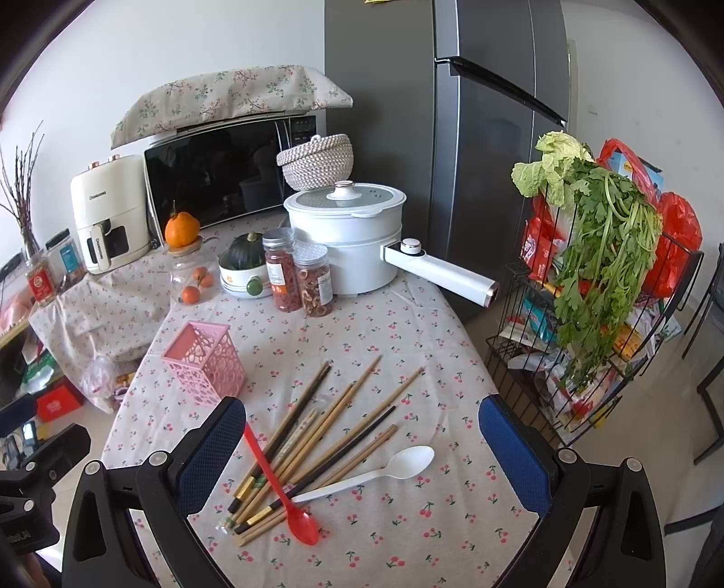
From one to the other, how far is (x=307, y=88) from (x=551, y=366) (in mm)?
799

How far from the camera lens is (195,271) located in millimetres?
551

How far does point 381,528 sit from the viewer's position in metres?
0.220

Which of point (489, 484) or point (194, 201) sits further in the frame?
point (194, 201)

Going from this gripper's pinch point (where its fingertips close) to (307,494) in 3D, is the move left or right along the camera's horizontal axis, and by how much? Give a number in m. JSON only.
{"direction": "left", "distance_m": 0.061}

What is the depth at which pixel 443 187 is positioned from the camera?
588 mm

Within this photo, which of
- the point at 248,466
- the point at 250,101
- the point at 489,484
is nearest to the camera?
the point at 489,484

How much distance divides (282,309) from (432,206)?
43.6cm

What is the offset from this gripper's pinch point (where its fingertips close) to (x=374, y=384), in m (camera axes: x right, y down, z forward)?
(0.013, 0.055, 0.250)

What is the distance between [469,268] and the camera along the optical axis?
0.762 m

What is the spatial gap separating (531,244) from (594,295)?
7.88 inches

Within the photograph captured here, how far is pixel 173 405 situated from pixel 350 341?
302 millimetres

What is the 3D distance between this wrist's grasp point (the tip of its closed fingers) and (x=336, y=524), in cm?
19.9

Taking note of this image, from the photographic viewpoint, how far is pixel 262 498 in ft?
0.793

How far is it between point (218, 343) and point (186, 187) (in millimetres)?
462

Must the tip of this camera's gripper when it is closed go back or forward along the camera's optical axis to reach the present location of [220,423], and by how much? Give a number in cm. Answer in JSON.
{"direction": "back", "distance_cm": 4.5}

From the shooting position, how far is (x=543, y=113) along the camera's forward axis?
0.614m

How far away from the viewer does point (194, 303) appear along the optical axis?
0.528 metres

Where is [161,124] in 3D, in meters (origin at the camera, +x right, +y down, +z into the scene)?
(-0.426, -0.408, 0.358)

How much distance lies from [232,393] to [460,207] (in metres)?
0.614

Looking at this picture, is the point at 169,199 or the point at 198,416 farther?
the point at 169,199

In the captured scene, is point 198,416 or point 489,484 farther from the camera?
point 198,416

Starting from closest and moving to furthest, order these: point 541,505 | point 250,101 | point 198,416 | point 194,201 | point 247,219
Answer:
point 541,505, point 198,416, point 250,101, point 194,201, point 247,219

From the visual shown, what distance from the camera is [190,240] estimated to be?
47.7 centimetres

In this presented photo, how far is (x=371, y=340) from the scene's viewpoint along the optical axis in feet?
1.472

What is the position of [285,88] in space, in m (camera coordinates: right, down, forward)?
(-0.189, -0.548, 0.477)

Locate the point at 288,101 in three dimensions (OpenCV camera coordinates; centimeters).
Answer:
(-18.1, -51.8, 49.7)
